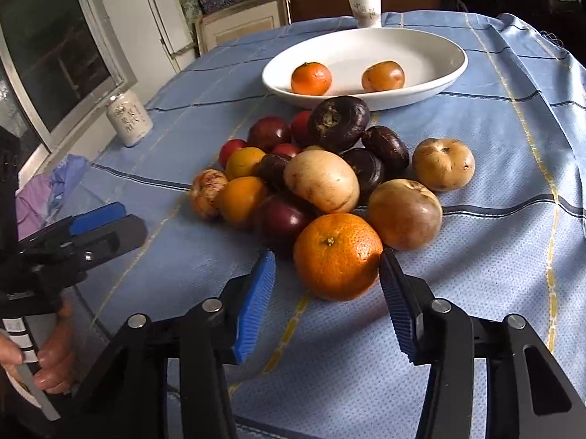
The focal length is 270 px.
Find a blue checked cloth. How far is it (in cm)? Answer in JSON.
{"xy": [542, 239], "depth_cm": 12.4}
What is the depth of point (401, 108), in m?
0.255
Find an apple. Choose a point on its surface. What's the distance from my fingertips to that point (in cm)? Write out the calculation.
Where the fingertips would meet: at (330, 261), depth ≈ 12.9 cm
Apple: at (231, 146), depth ≈ 22.6 cm
Ahead = object depth - fingertip depth = 22.6 - 12.9 = 9.7 cm
Right of the fingertips ≈ -8.8 cm
Down from the fingertips ≈ -7.4 cm
Distance = √(ahead² + right² + down²) = √(9.7² + (-8.8)² + (-7.4)²) = 15.0 cm
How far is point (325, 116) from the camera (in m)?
0.195
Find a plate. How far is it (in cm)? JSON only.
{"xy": [432, 60], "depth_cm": 30.9}
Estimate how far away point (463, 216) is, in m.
0.159
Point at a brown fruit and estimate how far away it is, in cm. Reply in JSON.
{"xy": [385, 76], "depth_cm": 23.3}
